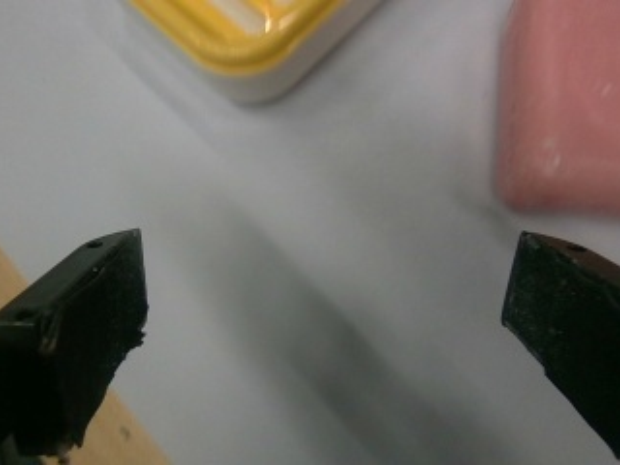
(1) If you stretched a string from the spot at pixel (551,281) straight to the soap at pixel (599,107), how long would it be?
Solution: They're about 3.2 in apart.
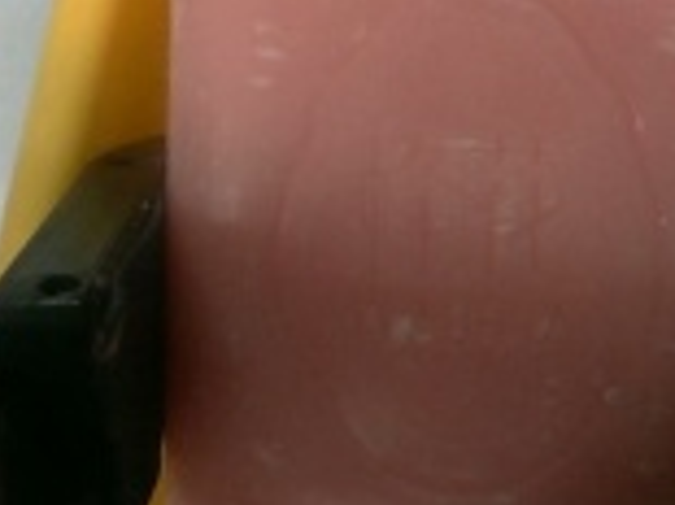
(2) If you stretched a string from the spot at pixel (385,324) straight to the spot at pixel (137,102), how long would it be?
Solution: They're about 1.4 in apart.
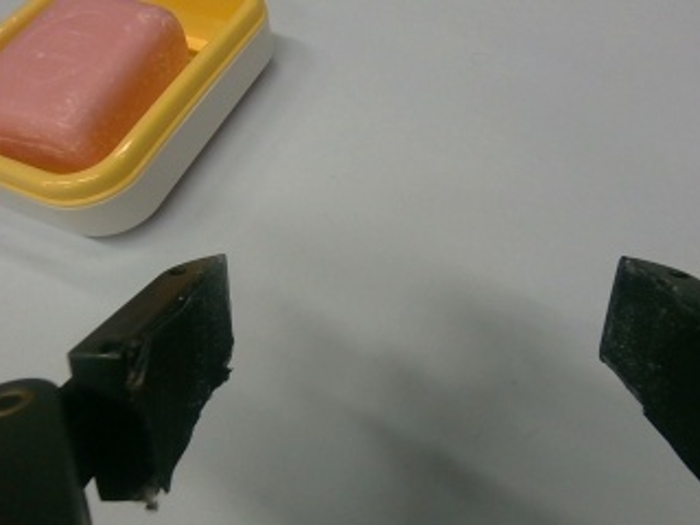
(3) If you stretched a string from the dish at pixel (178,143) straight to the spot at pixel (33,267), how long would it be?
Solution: They're about 2.9 in apart.
